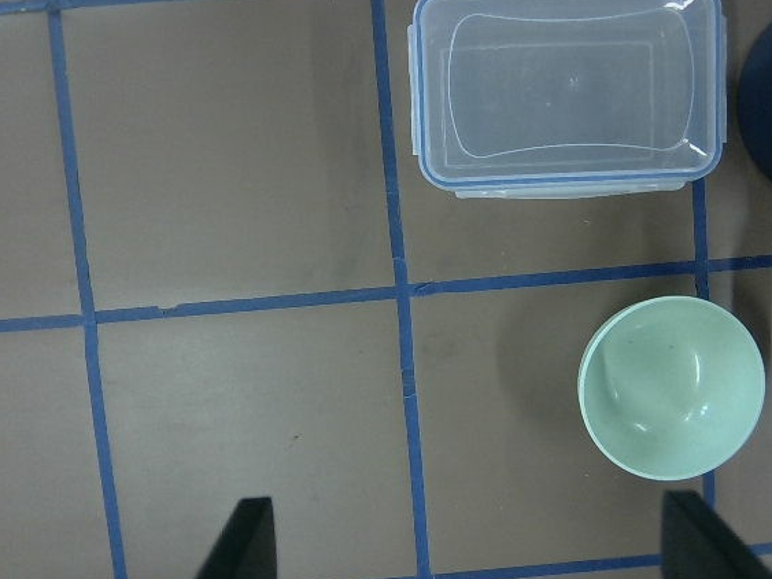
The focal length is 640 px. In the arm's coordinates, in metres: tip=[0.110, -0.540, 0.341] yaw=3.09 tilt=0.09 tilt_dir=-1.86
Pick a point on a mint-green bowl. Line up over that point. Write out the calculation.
Mint-green bowl: at (671, 373)
Where the gripper would land: (425, 342)
Gap right in the image ≈ 0.193 m
Gap up in the image ≈ -0.030 m
Image right, in the arm's axes = (cos(yaw), sin(yaw)) = (cos(3.09), sin(3.09)) = (-0.999, 0.052)
Image up, in the arm's axes = (-sin(yaw), cos(yaw)) = (-0.052, -0.999)
Move = gap right * image right + gap up * image up = 0.193 * (-0.999, 0.052) + (-0.030) * (-0.052, -0.999) = (-0.191, 0.040) m
Goal = tip + move = (0.110, -0.540) + (-0.191, 0.040) = (-0.081, -0.500) m
Length of the move = sqrt((-0.191)^2 + 0.040^2) = 0.195 m
Lined up before moving (within 0.02 m)? 0.195 >= 0.02, so no
